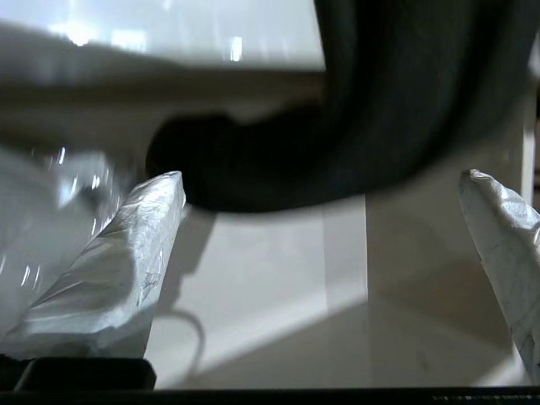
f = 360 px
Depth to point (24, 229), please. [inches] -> About 6.7 inches.
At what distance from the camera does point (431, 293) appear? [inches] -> It's about 12.6 inches away.
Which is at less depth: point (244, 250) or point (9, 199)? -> Pretty sure it's point (9, 199).
